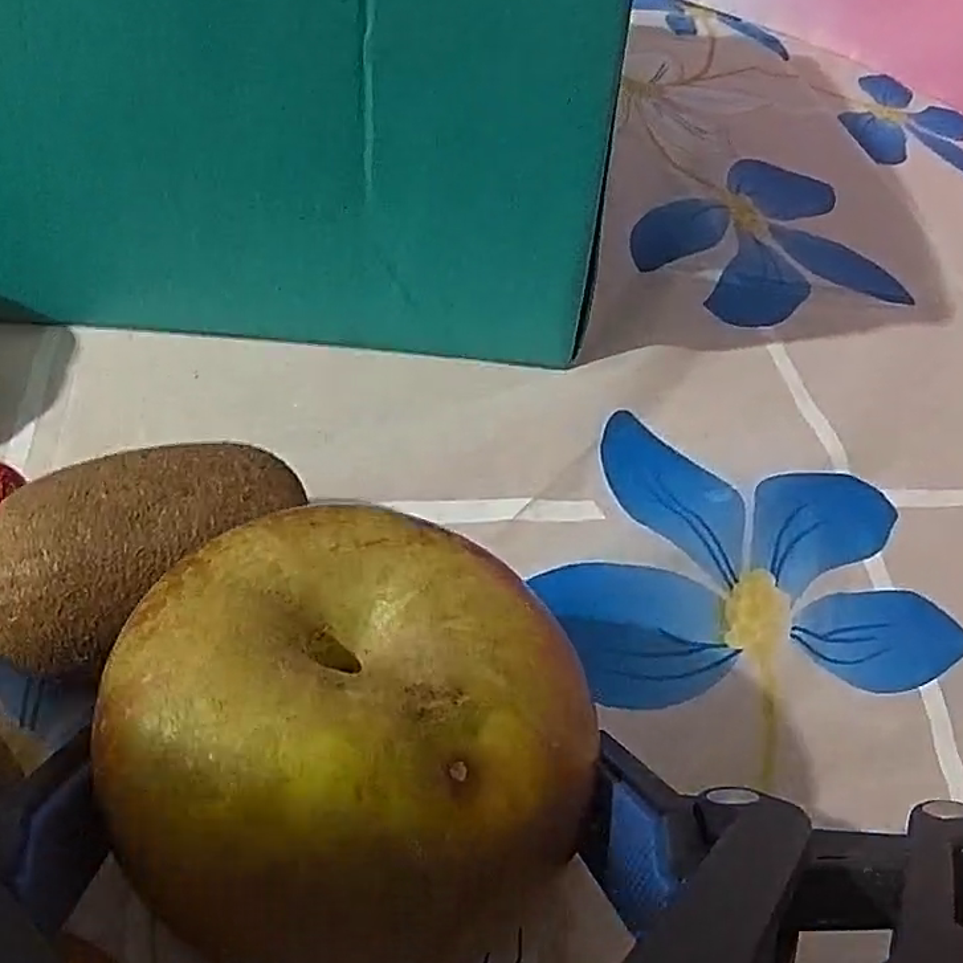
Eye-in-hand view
Query: The green apple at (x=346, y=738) is not as close as the kiwi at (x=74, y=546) to which side edge of the photo, right or left?
Result: left
Query: A cursor meant for the kiwi was placed on the green apple by mistake. Which direction, as seen in this photo, corrects it: right or left?
Result: left
Query: If the kiwi and the green apple swapped places, would the kiwi look smaller to the camera afterward?
Result: no
Query: Pushing the teal box at (x=192, y=68) from its right side in the image, would it travel toward the edge or the middle of the photo?
Result: the edge
